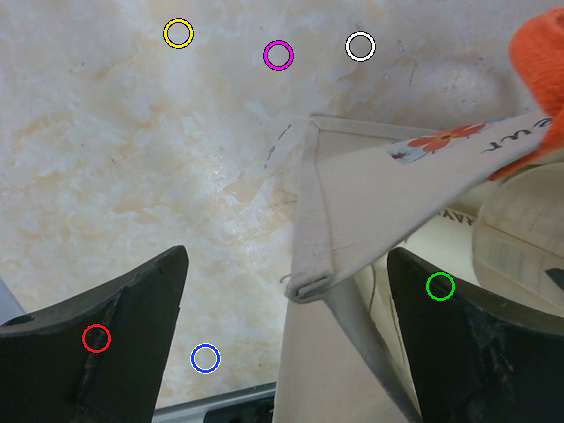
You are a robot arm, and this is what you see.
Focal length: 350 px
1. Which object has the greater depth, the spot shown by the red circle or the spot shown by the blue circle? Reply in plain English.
Given the spot shown by the red circle and the spot shown by the blue circle, the farther one from the lens is the spot shown by the blue circle.
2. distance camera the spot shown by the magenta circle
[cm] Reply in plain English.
The camera sees the spot shown by the magenta circle at a depth of 29.8 centimetres.
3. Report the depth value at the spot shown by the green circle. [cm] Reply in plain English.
Looking through the camera, the spot shown by the green circle is about 9.9 centimetres away.
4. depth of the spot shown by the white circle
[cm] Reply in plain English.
The spot shown by the white circle is at a depth of 28.9 centimetres.
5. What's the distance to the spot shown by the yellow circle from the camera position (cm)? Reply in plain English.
In this image, the depth of the spot shown by the yellow circle is roughly 30.0 centimetres.
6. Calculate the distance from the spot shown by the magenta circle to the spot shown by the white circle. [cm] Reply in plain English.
The spot shown by the magenta circle and the spot shown by the white circle sit about 7.0 centimetres from each other.
